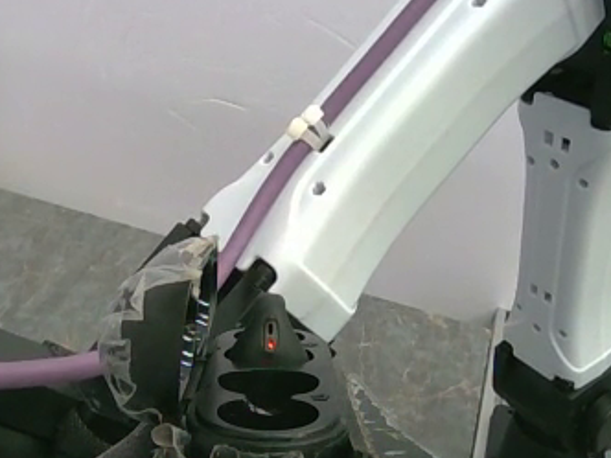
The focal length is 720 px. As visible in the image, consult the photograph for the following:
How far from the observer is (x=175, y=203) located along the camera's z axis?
35.98 inches

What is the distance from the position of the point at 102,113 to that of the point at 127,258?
8.17 inches

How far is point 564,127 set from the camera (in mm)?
372

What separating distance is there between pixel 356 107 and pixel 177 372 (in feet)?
0.633

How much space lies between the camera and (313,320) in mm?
276

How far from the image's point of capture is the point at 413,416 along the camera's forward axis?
0.630 m

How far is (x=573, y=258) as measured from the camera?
411 millimetres

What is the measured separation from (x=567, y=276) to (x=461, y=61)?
0.622 ft

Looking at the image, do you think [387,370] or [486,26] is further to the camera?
[387,370]

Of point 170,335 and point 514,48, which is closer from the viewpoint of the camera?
point 170,335

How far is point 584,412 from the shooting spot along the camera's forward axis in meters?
0.480

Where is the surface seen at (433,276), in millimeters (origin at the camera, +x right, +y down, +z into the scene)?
(149, 57, 851)

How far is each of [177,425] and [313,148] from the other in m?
0.188

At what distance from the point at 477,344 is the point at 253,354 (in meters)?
0.674

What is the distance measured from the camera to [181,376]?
4.31 inches

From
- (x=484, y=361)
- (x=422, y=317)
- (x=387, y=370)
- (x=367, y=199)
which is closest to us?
(x=367, y=199)

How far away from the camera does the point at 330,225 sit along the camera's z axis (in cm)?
27.2

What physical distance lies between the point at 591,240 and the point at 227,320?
0.237m

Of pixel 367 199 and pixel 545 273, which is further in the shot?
pixel 545 273

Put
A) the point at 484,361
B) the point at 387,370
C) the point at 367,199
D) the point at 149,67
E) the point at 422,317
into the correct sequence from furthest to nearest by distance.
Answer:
the point at 149,67, the point at 422,317, the point at 484,361, the point at 387,370, the point at 367,199

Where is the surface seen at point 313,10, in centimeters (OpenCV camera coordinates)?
(0.8, -23.2, 79.6)

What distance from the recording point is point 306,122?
0.950 ft

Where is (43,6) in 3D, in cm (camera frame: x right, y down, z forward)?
(-31.7, -26.8, 88.6)
